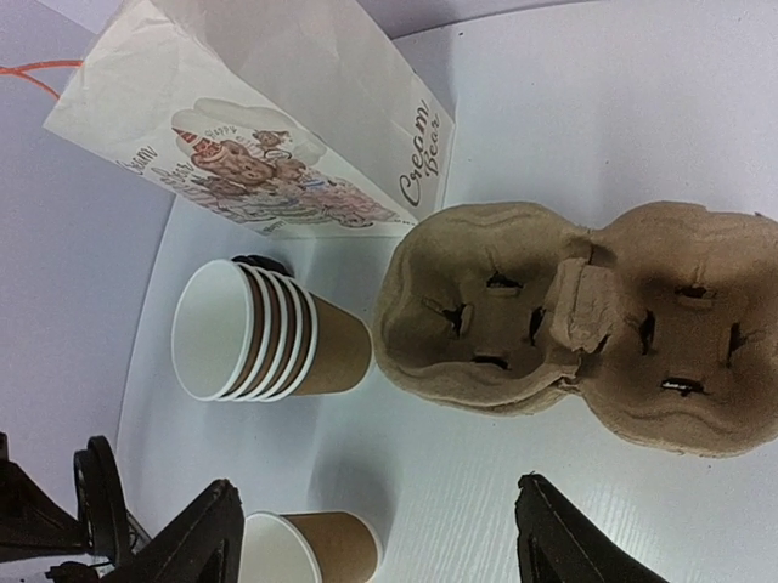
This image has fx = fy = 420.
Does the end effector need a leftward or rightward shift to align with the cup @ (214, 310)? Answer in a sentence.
For alignment with the cup @ (214, 310), the direction of travel is left.
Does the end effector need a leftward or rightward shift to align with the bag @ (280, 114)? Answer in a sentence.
For alignment with the bag @ (280, 114), the direction of travel is left.
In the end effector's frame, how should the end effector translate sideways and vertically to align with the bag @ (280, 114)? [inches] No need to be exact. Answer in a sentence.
The in-plane displacement from the gripper axis to the bag @ (280, 114) amounts to 2 in to the left and 3 in up.
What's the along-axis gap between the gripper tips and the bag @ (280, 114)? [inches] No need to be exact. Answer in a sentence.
Measured along the approach axis, the fingertips are short of the bag @ (280, 114) by 6 in.
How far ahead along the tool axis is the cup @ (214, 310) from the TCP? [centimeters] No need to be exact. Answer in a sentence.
To be level with the cup @ (214, 310), the gripper must still advance 16 cm.
